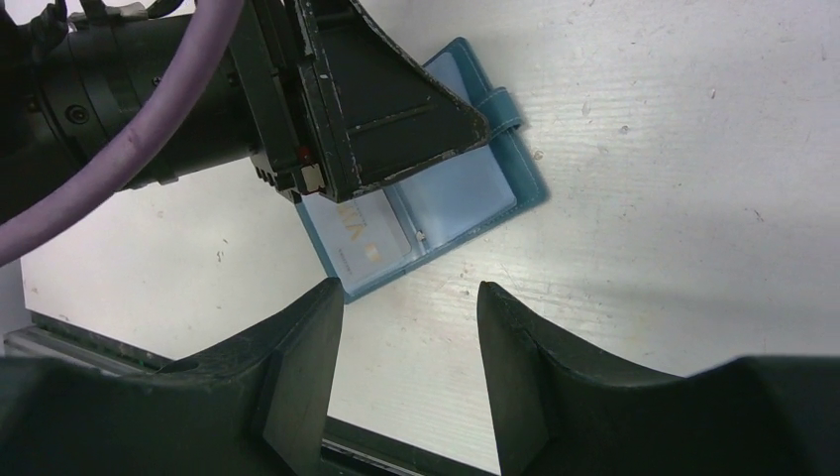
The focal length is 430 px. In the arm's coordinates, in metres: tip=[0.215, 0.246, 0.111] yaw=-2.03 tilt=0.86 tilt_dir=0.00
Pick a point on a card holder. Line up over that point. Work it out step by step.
Card holder: at (380, 233)
Where the gripper would land: (499, 247)
Gap right in the image: about -0.074 m
Gap up in the image: about 0.005 m
Image right, in the arm's axes = (cos(yaw), sin(yaw)) = (cos(-2.03), sin(-2.03)) = (-0.443, -0.896)
Image up, in the arm's axes = (-sin(yaw), cos(yaw)) = (0.896, -0.443)
Move = gap right * image right + gap up * image up = -0.074 * (-0.443, -0.896) + 0.005 * (0.896, -0.443) = (0.037, 0.064) m
Target = tip + move = (0.215, 0.246) + (0.037, 0.064) = (0.252, 0.310) m
Distance to move = sqrt(0.037^2 + 0.064^2) = 0.074 m
Lined up to begin with (within 0.02 m)? 0.074 >= 0.02, so no
